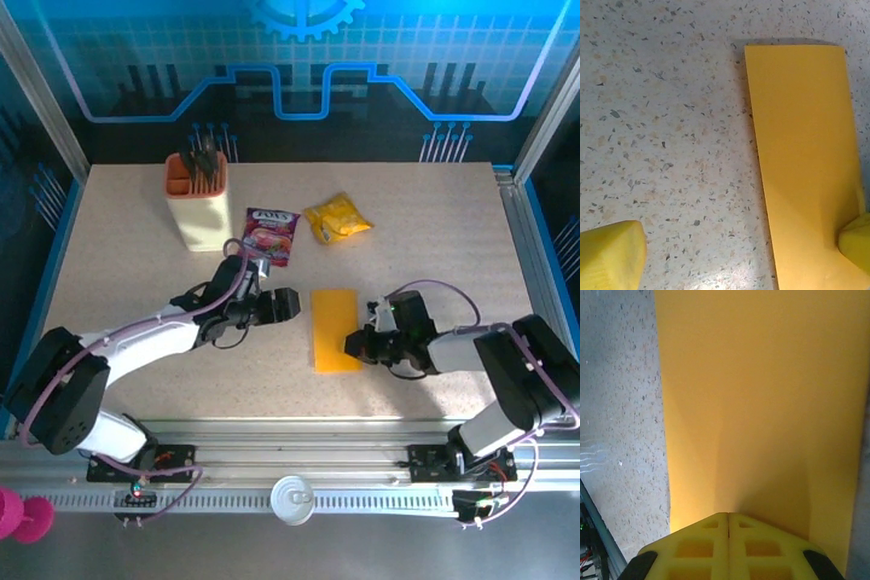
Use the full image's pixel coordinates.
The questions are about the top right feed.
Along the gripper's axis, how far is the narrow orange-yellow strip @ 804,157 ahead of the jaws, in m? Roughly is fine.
0.12 m
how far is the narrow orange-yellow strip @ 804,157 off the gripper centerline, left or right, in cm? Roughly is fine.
3 cm to the right
